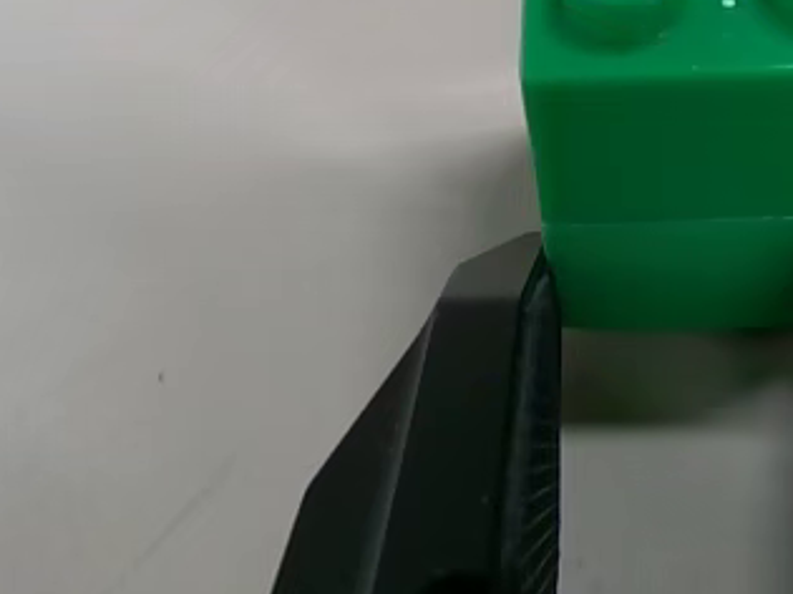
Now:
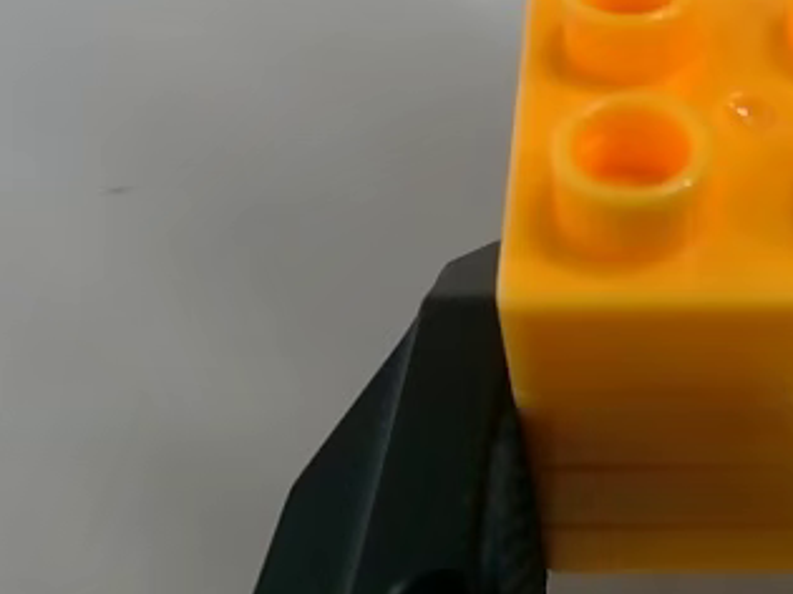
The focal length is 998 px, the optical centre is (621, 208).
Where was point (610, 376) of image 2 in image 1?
moved
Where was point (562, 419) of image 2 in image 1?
moved
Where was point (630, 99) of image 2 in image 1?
moved
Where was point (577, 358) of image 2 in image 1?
moved
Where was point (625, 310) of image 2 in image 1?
moved
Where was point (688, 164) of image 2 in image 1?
moved
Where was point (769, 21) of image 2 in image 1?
moved
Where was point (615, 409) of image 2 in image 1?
moved
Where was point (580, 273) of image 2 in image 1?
moved
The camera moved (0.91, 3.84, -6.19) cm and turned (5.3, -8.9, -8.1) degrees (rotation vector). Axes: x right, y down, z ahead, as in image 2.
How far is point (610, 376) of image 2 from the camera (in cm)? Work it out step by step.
Match in image 1: it moved, so can't triangulate
Estimated depth ≈ 6.5 cm
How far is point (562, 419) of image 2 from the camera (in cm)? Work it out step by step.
Match in image 1: it moved, so can't triangulate
Estimated depth ≈ 6.8 cm
